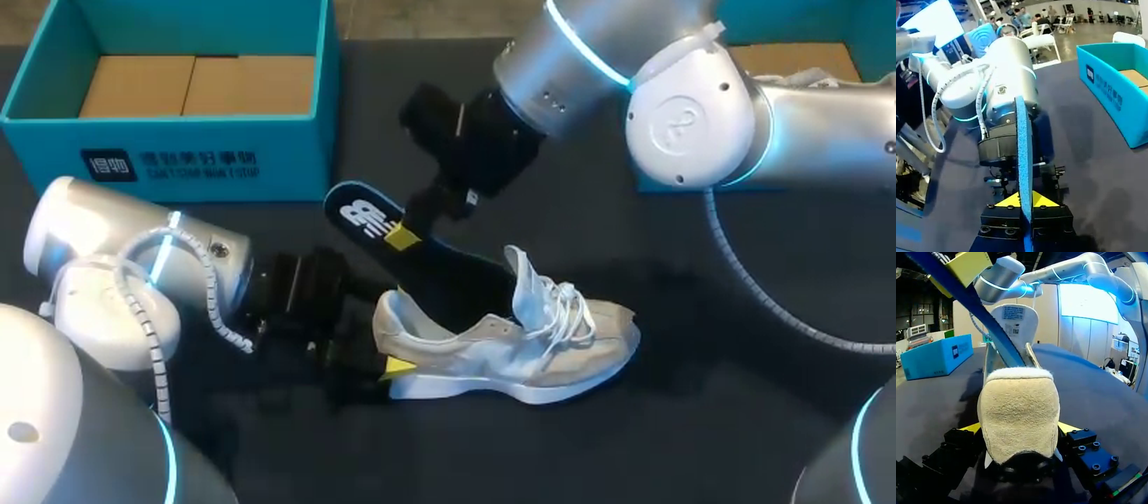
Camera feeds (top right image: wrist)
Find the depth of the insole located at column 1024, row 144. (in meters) ~0.101m.
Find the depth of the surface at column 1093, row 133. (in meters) ~0.318m.
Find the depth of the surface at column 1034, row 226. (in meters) ~0.069m.
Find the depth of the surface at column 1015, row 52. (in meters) ~0.246m.
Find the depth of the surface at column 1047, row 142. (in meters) ~0.349m.
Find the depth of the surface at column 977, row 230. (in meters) ~0.238m.
